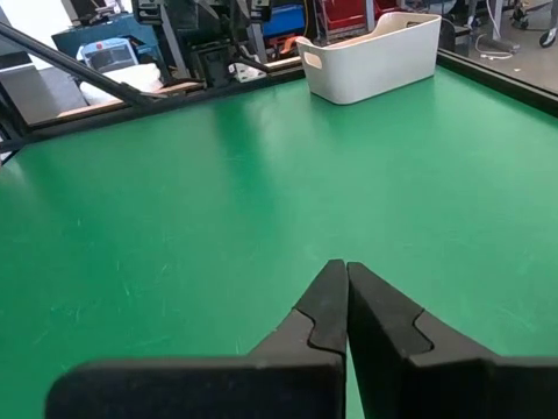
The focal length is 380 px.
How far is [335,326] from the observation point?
67 millimetres

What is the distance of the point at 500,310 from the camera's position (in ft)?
0.702

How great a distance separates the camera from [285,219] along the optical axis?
340mm

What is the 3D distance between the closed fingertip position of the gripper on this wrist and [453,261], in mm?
180

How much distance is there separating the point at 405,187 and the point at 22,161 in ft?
1.948

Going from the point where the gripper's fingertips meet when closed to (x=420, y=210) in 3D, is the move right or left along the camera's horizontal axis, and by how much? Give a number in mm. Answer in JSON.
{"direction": "right", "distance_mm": 99}

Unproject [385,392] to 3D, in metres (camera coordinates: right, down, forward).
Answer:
(0.019, 0.033, 0.067)

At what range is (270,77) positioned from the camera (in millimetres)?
689

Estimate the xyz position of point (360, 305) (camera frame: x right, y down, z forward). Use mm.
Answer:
(18, 21, 81)

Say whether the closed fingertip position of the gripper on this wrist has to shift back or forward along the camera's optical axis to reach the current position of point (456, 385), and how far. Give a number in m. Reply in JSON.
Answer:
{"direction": "back", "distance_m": 0.066}

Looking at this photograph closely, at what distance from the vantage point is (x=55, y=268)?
355 millimetres

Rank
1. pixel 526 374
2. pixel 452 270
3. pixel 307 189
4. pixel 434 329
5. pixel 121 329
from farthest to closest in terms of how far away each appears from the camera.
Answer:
pixel 307 189
pixel 121 329
pixel 452 270
pixel 434 329
pixel 526 374

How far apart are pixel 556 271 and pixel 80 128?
72.6cm

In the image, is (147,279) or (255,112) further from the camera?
(255,112)

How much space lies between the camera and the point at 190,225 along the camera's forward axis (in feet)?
1.202

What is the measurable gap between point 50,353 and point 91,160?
362 millimetres

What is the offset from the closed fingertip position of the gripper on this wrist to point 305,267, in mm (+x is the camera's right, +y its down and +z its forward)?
(0, 24, 176)

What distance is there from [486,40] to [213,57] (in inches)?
125.34

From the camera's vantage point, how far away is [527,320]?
204 mm

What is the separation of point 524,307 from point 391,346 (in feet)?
0.652

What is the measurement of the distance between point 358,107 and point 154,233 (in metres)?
0.321

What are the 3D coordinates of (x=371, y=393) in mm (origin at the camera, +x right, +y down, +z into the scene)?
(19, 38, 75)

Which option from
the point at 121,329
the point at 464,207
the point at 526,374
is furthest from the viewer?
the point at 464,207

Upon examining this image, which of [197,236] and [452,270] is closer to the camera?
[452,270]

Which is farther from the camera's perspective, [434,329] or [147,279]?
[147,279]

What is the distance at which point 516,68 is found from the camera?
2.495 meters

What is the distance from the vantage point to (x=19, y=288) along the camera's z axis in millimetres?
341
